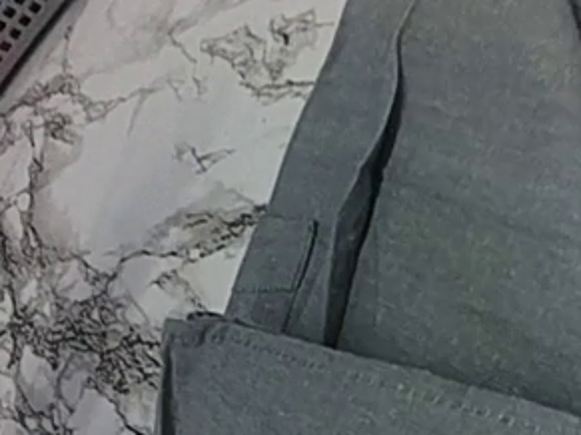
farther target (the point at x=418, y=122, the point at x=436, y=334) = point at x=418, y=122
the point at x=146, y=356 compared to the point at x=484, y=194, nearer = point at x=484, y=194
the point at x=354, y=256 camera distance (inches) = 7.4
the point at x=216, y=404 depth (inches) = 7.4
